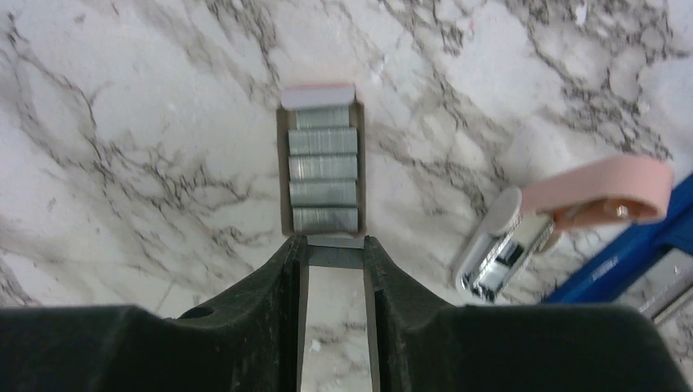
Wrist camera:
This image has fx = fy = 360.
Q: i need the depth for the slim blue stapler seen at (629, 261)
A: 17.8 centimeters
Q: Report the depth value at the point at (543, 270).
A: 19.5 centimeters
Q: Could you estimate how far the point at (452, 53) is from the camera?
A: 16.9 centimeters
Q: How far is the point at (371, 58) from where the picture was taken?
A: 17.2 centimeters
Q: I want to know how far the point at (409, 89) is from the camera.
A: 17.5 centimeters
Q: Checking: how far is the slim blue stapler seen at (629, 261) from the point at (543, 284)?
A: 4.2 centimeters
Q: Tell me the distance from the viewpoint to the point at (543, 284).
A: 19.7 centimeters
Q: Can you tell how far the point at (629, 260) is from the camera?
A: 17.8 centimeters
